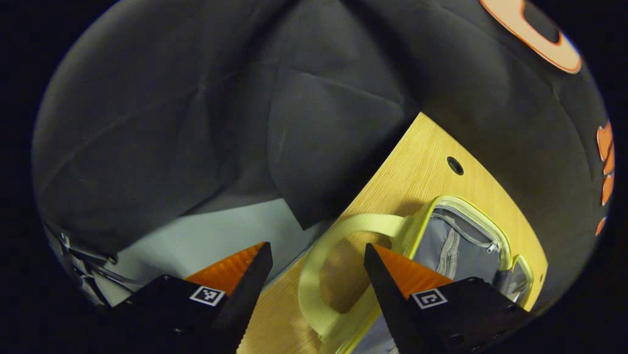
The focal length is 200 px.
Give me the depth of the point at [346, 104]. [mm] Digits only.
541

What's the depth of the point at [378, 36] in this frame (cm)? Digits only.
35.1

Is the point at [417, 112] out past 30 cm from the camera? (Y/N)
Y

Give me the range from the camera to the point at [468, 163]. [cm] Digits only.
41.4

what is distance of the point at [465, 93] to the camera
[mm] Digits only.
329

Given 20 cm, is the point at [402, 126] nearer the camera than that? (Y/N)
N

